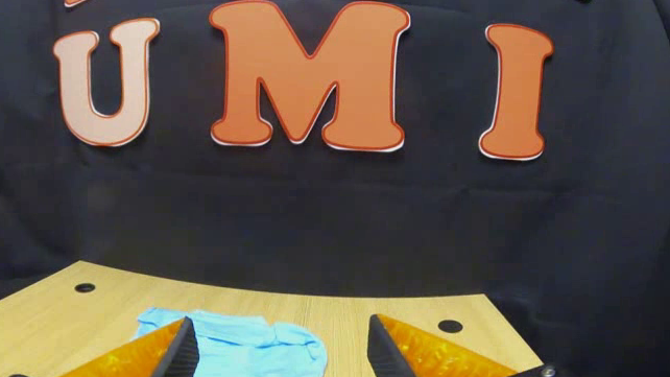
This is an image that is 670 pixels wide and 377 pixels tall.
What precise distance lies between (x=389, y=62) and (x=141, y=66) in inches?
18.83

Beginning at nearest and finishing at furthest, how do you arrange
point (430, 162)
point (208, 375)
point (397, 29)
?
1. point (208, 375)
2. point (397, 29)
3. point (430, 162)

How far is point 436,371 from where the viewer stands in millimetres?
101

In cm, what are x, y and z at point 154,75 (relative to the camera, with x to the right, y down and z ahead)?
(-34.2, -25.2, 54.7)

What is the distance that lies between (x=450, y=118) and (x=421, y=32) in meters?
0.19

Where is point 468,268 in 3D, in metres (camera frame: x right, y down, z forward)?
(0.308, 0.204, 0.701)

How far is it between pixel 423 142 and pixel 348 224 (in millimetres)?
228

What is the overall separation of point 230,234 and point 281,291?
19.1 centimetres

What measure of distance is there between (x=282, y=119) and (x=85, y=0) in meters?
0.58

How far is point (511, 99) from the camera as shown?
1.889ft

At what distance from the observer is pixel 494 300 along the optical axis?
72.7 centimetres

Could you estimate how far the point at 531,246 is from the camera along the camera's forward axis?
68.0 cm

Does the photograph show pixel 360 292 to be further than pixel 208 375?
Yes

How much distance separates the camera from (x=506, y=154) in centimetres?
60.9

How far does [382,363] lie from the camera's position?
12.5 cm

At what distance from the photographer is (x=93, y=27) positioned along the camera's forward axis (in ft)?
1.66

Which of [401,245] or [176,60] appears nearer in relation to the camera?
[176,60]

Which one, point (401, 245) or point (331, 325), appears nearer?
point (331, 325)

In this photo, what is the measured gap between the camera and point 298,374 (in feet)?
1.39

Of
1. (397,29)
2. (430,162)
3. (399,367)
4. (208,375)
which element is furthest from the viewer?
(430,162)

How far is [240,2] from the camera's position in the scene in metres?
0.51

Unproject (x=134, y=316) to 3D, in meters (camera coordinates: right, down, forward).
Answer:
(-0.368, 0.285, 0.509)

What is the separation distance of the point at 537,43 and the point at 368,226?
0.57 meters
